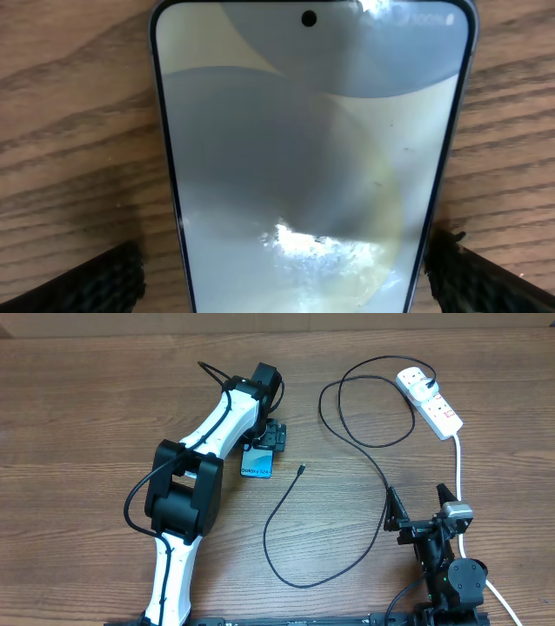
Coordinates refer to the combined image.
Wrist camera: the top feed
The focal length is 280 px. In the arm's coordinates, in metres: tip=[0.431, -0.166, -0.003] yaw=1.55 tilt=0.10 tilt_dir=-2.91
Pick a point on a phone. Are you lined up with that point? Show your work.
Phone: at (303, 157)
Spot straight below the gripper: (275, 256)
Error right in the image ≈ 0.007 m
Error up in the image ≈ 0.038 m
Image right, in the arm's axes = (cos(yaw), sin(yaw)) = (cos(1.55), sin(1.55)) = (0.021, 1.000)
Image up, in the arm's axes = (-sin(yaw), cos(yaw)) = (-1.000, 0.021)
Move = error right · image right + error up · image up = 0.007 · (0.021, 1.000) + 0.038 · (-1.000, 0.021) = (-0.038, 0.008) m
Goal = tip + move = (0.431, -0.166) + (-0.038, 0.008) = (0.393, -0.158) m
Distance to move = √((-0.038)² + 0.008²) = 0.039 m
Lined up (within 0.02 m)? 0.039 ≥ 0.02, so no
